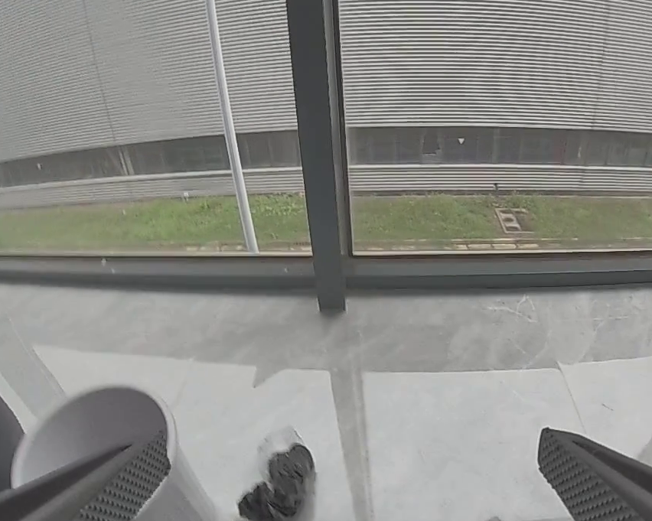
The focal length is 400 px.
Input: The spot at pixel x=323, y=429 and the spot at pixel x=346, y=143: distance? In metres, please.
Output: 0.602 metres
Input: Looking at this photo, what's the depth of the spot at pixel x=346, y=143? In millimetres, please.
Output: 870 millimetres
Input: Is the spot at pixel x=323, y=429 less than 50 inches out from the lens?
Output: yep
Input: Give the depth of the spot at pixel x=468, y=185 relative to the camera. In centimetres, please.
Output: 89.4 centimetres
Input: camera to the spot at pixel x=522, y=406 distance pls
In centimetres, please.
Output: 67.2 centimetres
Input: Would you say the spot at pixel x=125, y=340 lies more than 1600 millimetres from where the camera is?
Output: nope
